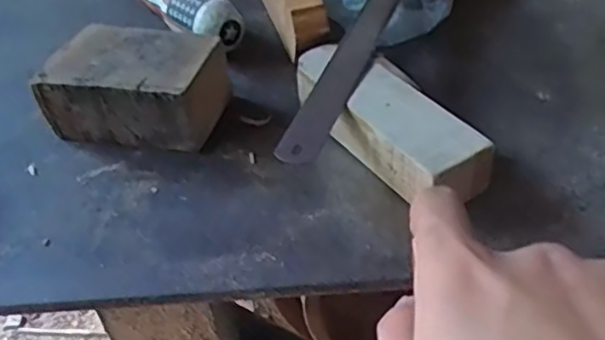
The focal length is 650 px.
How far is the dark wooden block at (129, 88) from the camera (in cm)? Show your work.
Edges: (30, 79), (230, 97)
Actual size ≈ 11.6 cm
Size in the image = √((230 - 30)² + (97 - 79)²) = 201 px
Depth = focal length × actual size / size in the image = 650 × 11.6 / 201 = 37.5 cm
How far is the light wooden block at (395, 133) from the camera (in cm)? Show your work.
Edges: (300, 55), (480, 193)
Actual size ≈ 11.8 cm
Size in the image = √((480 - 300)² + (193 - 55)²) = 227 px
Depth = focal length × actual size / size in the image = 650 × 11.8 / 227 = 33.8 cm
